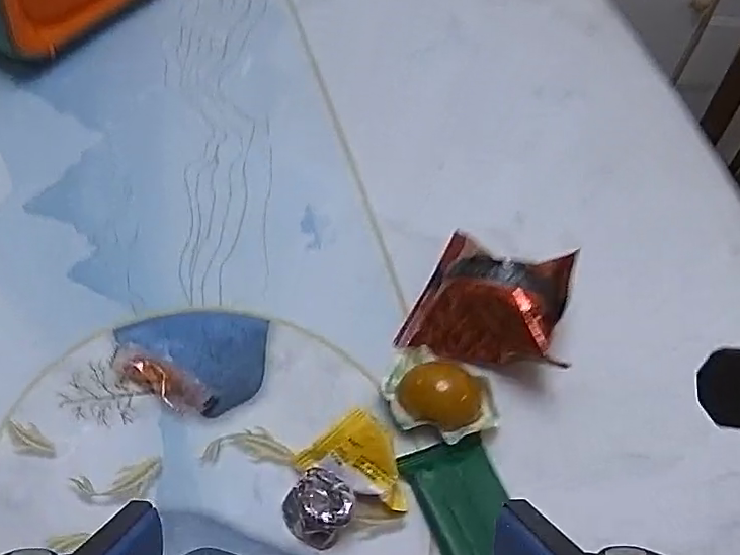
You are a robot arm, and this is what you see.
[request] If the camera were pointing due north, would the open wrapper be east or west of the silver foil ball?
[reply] East.
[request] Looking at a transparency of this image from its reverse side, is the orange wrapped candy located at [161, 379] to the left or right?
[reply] Right.
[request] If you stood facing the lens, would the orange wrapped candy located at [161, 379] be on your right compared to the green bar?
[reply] Yes.
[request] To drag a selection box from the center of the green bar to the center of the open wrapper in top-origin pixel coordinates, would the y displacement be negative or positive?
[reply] Negative.
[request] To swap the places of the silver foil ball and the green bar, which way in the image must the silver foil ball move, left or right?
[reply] Right.
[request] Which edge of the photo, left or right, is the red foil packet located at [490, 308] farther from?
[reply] Left.
